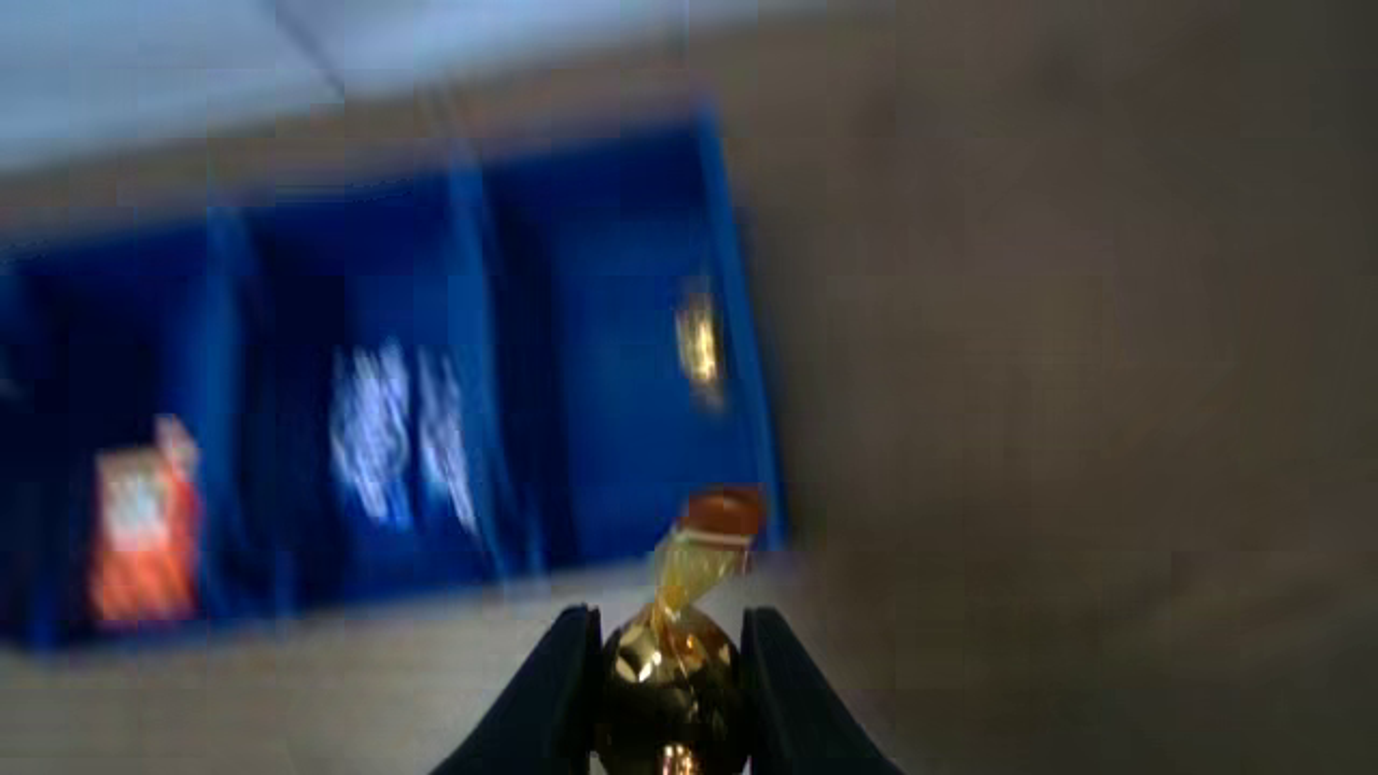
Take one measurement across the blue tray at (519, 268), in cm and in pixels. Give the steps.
True span: about 16.2 cm
Edges: (337, 195), (395, 595)
Apparent span = sqrt((395 - 337)^2 + (595 - 195)^2) = 404 px
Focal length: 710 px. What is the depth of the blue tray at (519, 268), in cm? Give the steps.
Depth = focal length * true span / apparent span = 710 * 16.2 / 404 = 28.5 cm
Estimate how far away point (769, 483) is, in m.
0.237
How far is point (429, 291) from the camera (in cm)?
33.0
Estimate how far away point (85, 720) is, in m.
0.305
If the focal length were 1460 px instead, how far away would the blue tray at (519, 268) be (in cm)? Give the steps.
Depth = focal length * true span / apparent span = 1460 * 16.2 / 404 = 58.5 cm
